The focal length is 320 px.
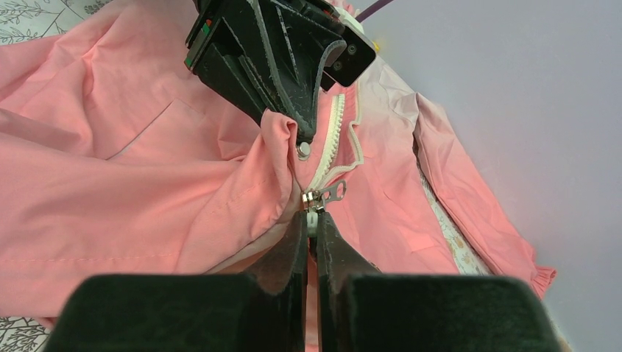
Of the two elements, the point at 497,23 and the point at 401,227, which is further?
the point at 497,23

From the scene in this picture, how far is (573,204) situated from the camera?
0.50 m

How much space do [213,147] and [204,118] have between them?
1.36 inches

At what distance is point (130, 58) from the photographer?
0.961 ft

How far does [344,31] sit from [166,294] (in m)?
0.24

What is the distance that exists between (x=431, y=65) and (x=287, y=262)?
680 mm

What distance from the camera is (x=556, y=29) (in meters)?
0.51

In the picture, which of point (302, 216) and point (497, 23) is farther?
point (497, 23)

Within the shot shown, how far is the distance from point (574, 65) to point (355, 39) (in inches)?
17.62

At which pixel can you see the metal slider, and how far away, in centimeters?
[313, 198], 14.4 centimeters

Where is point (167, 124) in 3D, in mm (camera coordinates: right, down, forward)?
(-123, -44, 274)

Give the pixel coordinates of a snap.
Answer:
(302, 149)

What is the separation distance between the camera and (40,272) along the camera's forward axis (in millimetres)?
133

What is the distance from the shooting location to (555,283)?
0.52 metres

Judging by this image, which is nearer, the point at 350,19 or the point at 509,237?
the point at 350,19

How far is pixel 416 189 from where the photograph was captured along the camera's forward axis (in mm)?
415

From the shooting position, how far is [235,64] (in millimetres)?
165

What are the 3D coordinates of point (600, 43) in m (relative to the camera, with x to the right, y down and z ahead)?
(0.432, -0.197, 0.469)

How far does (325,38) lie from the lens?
0.707 feet
